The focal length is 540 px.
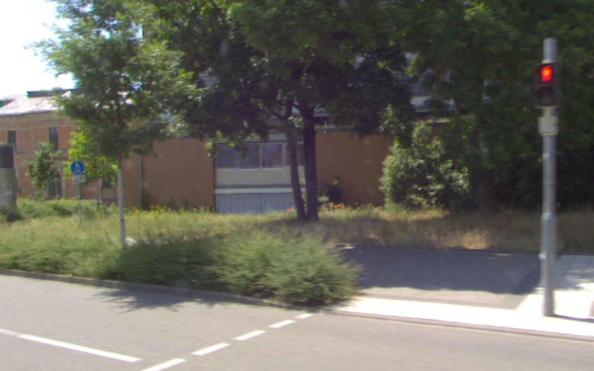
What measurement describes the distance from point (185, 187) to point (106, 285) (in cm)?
2254

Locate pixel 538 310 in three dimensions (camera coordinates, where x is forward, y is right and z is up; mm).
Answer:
(7256, 3349, -1666)

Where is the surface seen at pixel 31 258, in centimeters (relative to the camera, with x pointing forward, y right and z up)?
(1220, -588, -157)

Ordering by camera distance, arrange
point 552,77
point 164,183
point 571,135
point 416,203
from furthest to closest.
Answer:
point 164,183, point 416,203, point 571,135, point 552,77

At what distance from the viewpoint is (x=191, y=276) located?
942 centimetres

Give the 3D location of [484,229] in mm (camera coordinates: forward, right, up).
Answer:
(14834, 5267, -1172)

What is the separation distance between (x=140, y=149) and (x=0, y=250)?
4554 millimetres

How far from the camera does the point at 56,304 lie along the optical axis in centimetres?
878

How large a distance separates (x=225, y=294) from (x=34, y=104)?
65530mm

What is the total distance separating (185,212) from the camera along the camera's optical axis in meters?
26.6

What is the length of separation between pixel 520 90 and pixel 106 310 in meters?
10.5

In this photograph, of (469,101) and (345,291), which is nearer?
(345,291)

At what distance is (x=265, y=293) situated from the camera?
28.6 feet

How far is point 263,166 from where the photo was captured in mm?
31484

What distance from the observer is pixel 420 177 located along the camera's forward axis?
25.9 metres

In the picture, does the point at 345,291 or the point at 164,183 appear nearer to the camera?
the point at 345,291

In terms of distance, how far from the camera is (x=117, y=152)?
37.0 feet

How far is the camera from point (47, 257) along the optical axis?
12014 millimetres

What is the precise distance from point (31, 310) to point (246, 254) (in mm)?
3325

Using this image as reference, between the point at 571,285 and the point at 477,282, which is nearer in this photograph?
the point at 571,285

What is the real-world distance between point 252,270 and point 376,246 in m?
6.34

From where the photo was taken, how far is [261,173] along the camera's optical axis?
3162 centimetres

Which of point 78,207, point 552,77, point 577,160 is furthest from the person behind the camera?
point 78,207
